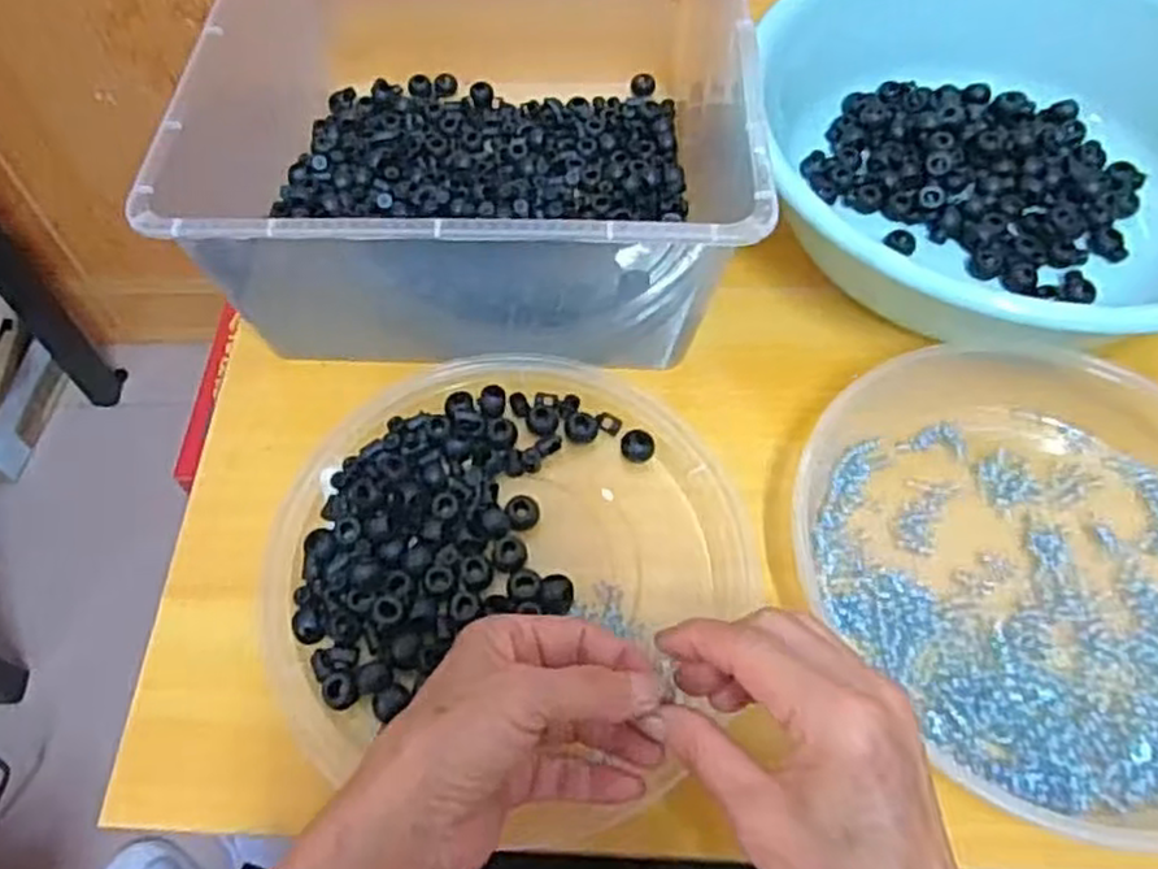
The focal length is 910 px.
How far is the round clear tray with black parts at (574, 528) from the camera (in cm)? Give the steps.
Edge pixels: (263, 602), (766, 602)
Physical size ~ 25.0 cm
Size in pixels = 766 - 263 = 503 px
Depth = focal length * physical size / size in pixels = 910 * 25.0 / 503 = 45.2 cm
